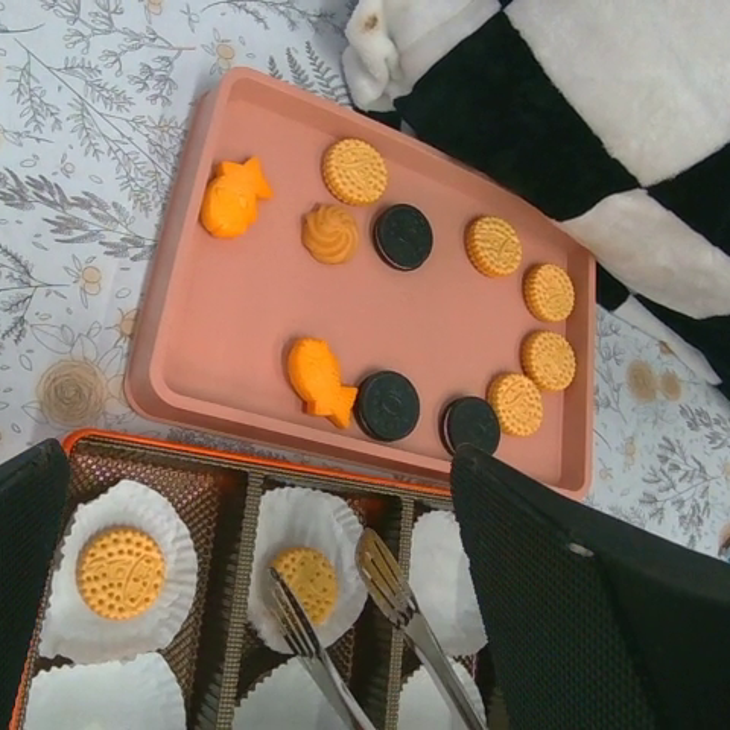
1. To tow the pink tray located at <231, 327> toward the nearer side edge of the picture, do you pull it right?
(A) yes (B) no
B
2. Suppose the arm on whichever side of the frame is closer handles the pink tray located at <231, 327>. Is that the left-side arm?
(A) yes (B) no
A
